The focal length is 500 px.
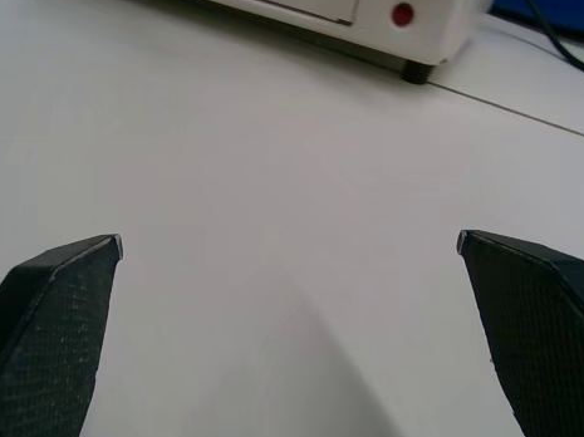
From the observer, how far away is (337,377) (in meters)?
0.14

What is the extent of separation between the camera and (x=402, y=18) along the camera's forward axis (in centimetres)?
28.5

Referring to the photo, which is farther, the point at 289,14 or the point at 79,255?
the point at 289,14

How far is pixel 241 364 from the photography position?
0.455 feet

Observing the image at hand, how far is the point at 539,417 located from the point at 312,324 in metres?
0.08

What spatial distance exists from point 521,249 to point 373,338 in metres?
0.07

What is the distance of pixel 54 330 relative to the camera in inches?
2.76

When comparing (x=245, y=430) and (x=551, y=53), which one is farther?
(x=551, y=53)

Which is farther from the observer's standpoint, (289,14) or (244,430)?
(289,14)

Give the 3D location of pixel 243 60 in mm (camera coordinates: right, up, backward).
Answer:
(-31, 99, -312)

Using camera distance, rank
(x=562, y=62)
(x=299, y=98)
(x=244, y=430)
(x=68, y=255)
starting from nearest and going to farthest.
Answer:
(x=68, y=255), (x=244, y=430), (x=299, y=98), (x=562, y=62)

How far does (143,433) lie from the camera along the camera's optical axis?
0.12 m

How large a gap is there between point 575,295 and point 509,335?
17 mm

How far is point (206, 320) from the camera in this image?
0.15m

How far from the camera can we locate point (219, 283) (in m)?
0.16

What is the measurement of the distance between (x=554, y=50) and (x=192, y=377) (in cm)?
40.5

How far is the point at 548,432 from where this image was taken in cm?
7.3

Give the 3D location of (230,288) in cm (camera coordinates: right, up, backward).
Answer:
(-2.0, -2.3, -16.2)

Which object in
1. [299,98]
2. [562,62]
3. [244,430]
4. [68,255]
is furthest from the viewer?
[562,62]

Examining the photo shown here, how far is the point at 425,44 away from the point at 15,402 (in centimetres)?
28.3

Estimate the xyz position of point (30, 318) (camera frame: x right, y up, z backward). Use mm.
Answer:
(-35, -13, -64)

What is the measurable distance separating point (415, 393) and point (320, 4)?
0.24 meters

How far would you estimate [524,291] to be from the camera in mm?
81
